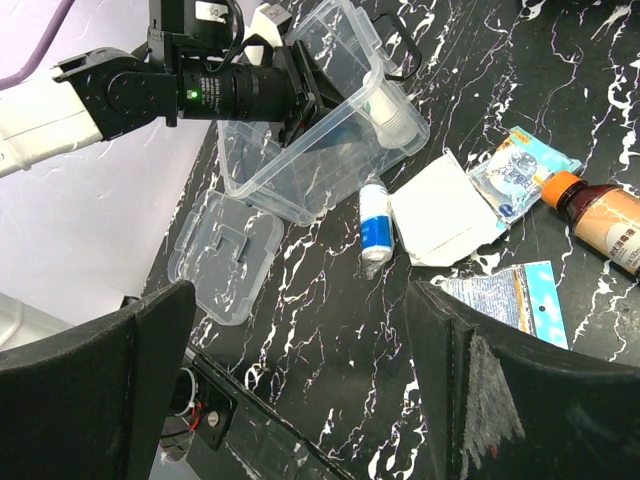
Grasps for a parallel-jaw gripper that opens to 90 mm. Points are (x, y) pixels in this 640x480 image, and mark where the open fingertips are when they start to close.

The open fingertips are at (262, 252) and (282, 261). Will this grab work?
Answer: No

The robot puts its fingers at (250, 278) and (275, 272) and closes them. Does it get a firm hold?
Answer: No

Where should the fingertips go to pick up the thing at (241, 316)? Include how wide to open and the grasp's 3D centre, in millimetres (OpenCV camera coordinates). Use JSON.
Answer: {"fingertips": [[245, 293], [265, 303]], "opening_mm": 47, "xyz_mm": [-90, 75, 541]}

